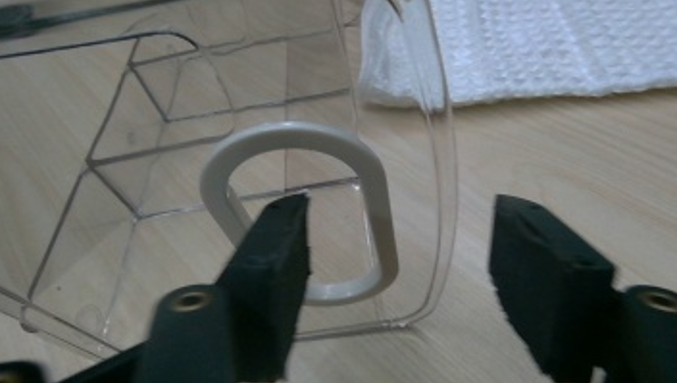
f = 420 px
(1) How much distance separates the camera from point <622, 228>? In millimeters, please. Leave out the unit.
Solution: 181
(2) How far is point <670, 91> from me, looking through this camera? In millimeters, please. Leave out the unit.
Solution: 230
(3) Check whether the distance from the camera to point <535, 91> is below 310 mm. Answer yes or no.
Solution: Yes.
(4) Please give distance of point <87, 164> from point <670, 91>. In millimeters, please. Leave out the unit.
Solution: 347
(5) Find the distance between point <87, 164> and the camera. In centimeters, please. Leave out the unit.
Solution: 26.1
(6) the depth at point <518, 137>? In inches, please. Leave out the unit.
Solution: 8.8
